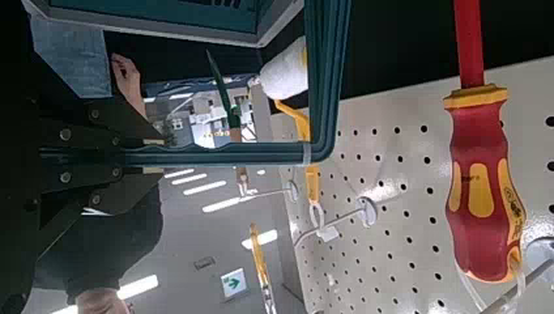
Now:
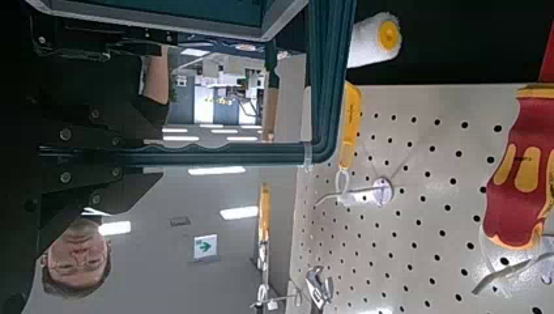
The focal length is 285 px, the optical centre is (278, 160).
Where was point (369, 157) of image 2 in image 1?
[344, 178]
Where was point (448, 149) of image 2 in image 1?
[416, 157]
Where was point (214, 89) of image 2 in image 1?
[210, 124]
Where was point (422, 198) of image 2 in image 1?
[406, 213]
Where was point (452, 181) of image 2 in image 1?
[429, 190]
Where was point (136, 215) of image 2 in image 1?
[161, 266]
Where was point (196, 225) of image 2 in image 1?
[221, 263]
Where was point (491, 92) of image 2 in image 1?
[440, 89]
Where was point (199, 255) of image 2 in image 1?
[229, 293]
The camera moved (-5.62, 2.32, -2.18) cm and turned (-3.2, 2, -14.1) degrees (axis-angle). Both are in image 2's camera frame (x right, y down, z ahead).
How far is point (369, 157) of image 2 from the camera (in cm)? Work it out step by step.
In image 1: (344, 178)
Lens distortion: small
Without the rotation = (344, 178) rotated by (3.2, -2, 14.1) degrees = (329, 176)
Parallax in x = 329 - 369 = -40 px
Pixels from centre = 329 - 278 = 51 px
Depth = (focal length · move right - pixels from centre · move ahead) / parallax = (285 · (-5.62) - 51 · (-2.18)) / (-40) = (-1601.7 - (-111.18)) / (-40) = -1490.52 / (-40) = 37.3 cm
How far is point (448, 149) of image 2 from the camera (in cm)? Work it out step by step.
In image 1: (416, 157)
Lens distortion: small
Without the rotation = (416, 157) rotated by (3.2, -2, 14.1) degrees = (402, 173)
Parallax in x = 402 - 448 = -46 px
Pixels from centre = 402 - 278 = 124 px
Depth = (focal length · move right - pixels from centre · move ahead) / parallax = (285 · (-5.62) - 124 · (-2.18)) / (-46) = (-1601.7 - (-270.32)) / (-46) = -1331.38 / (-46) = 28.9 cm
